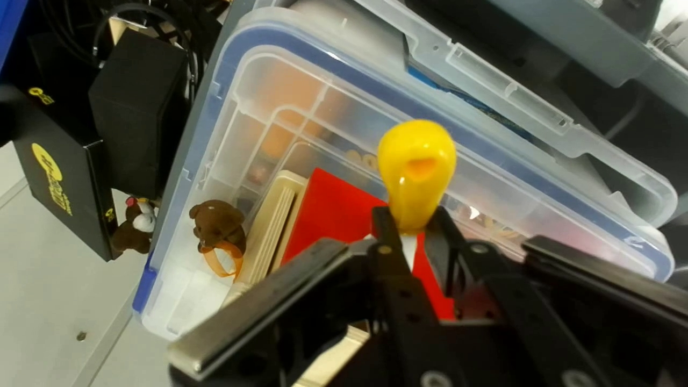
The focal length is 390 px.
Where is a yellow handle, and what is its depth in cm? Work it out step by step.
Pixel: (416, 151)
Opposite edges: (384, 185), (455, 165)
Span in the image = √((455 − 384)² + (185 − 165)²) = 74 px
Real span ≈ 2.7 cm
Distance from the camera = focal length × real span / span in the image = 390 × 2.7 / 74 = 14.2 cm
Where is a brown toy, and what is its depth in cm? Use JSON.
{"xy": [132, 235], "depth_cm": 51.3}
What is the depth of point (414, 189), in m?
0.149
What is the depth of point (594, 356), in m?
0.107
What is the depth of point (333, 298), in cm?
12.0
